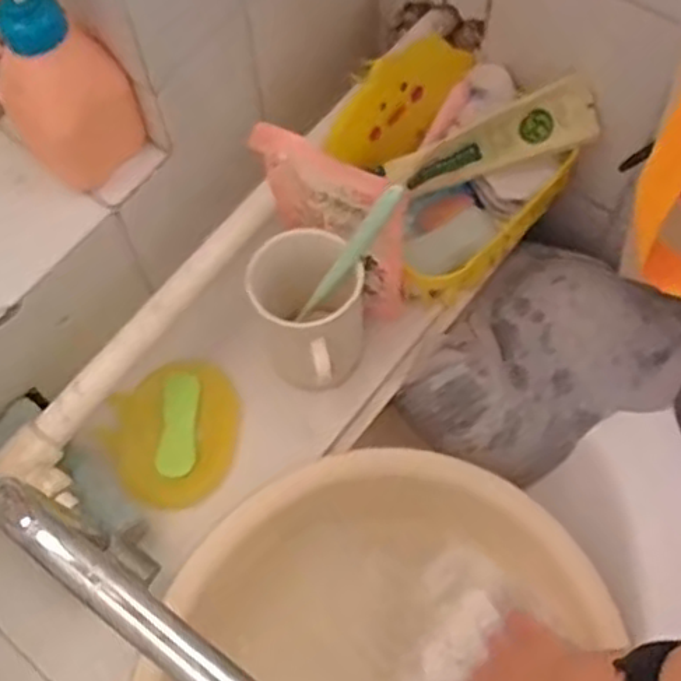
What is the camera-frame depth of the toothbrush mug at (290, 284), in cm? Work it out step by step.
Opposite edges: (305, 228), (304, 389)
True size parallel to the image plane ≈ 11.4 cm
Size in the image = sqrt((305 - 304)^2 + (389 - 228)^2) = 161 px
Focal length ≈ 840 px
Depth = focal length * true size / size in the image = 840 * 11.4 / 161 = 59.5 cm
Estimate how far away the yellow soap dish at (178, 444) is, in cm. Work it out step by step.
Opposite edges: (170, 362), (169, 510)
True size parallel to the image plane ≈ 10.8 cm
Size in the image = sqrt((170 - 169)^2 + (510 - 362)^2) = 148 px
Depth = focal length * true size / size in the image = 840 * 10.8 / 148 = 61.3 cm
